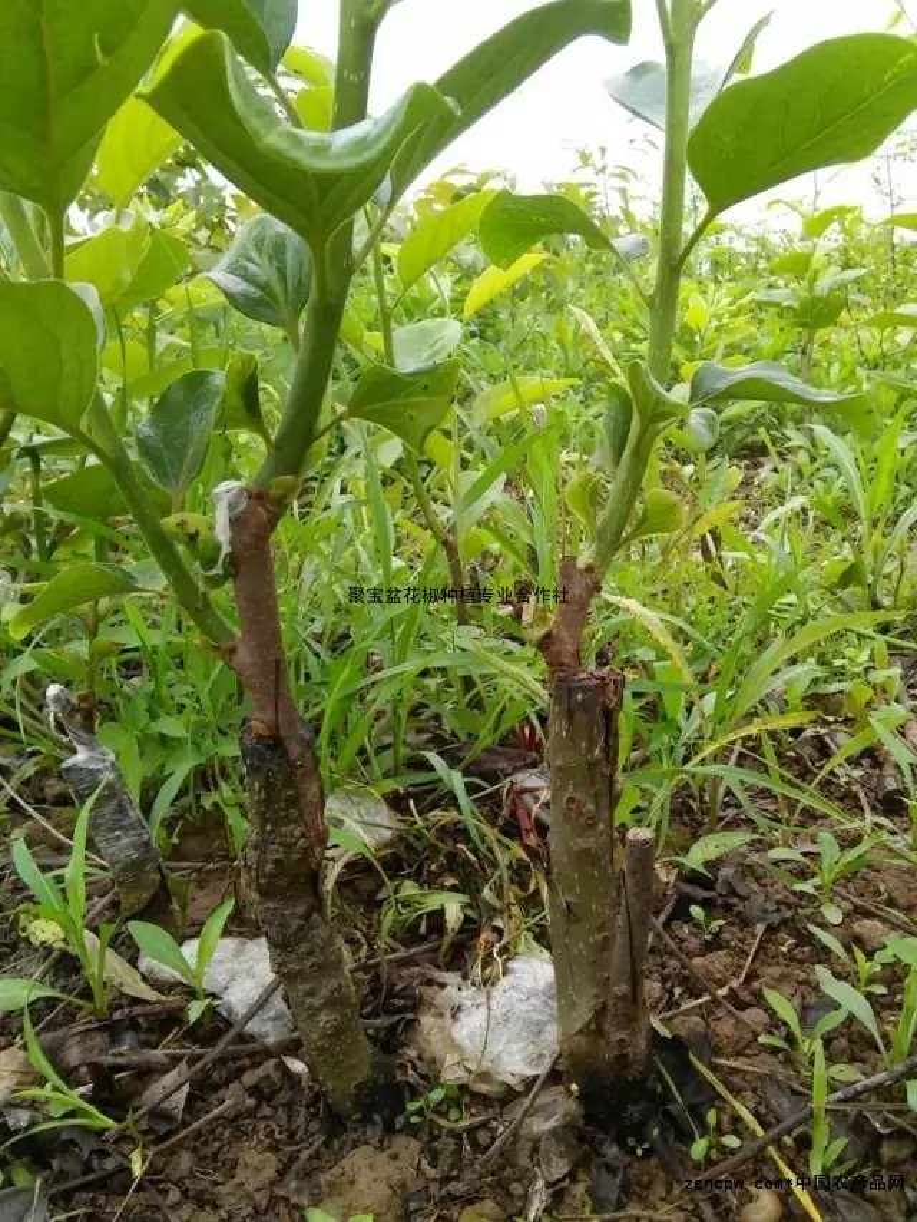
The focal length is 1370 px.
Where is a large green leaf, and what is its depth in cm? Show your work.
Location: (278, 146)
Opposite edges: (149, 89), (384, 175)
Size in the image = √((384 − 149)² + (175 − 89)²) = 250 px
Physical size ≈ 5.6 cm
Distance = focal length × physical size / size in the image = 1370 × 5.6 / 250 = 30.7 cm
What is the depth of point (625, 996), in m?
0.485
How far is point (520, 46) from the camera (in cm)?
35.8
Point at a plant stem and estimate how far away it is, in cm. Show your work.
Location: (152, 526)
Opposite edges: (89, 409), (218, 643)
Size in the image = √((218 − 89)² + (643 − 409)²) = 267 px
Physical size ≈ 7.9 cm
Distance = focal length × physical size / size in the image = 1370 × 7.9 / 267 = 40.5 cm
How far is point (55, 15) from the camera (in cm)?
31.0
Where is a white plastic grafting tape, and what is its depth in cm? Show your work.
Location: (227, 515)
Opposite edges: (218, 569), (232, 480)
Size in the image = √((232 − 218)² + (569 − 480)²) = 90 px
Physical size ≈ 2.6 cm
Distance = focal length × physical size / size in the image = 1370 × 2.6 / 90 = 39.6 cm
